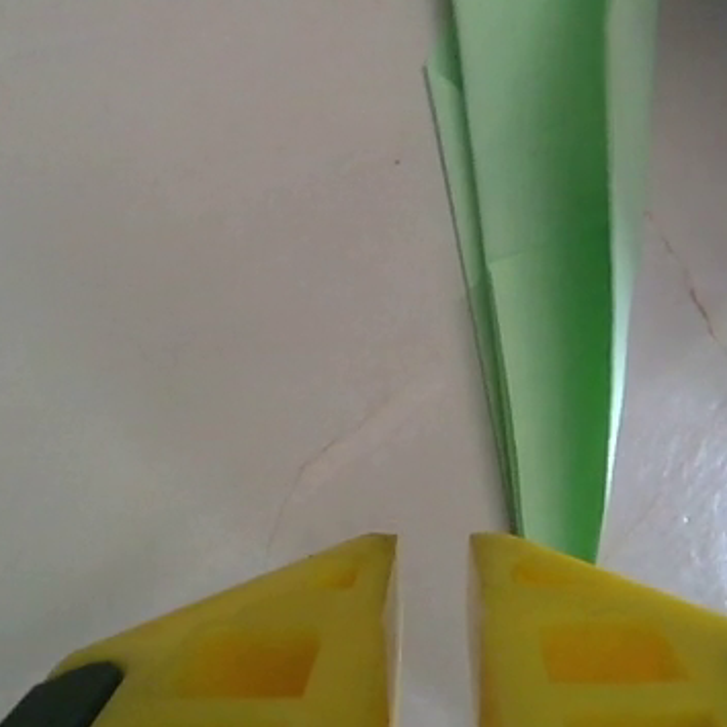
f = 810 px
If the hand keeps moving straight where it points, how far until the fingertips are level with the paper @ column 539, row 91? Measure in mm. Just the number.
91
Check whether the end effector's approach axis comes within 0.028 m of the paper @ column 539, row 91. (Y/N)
N
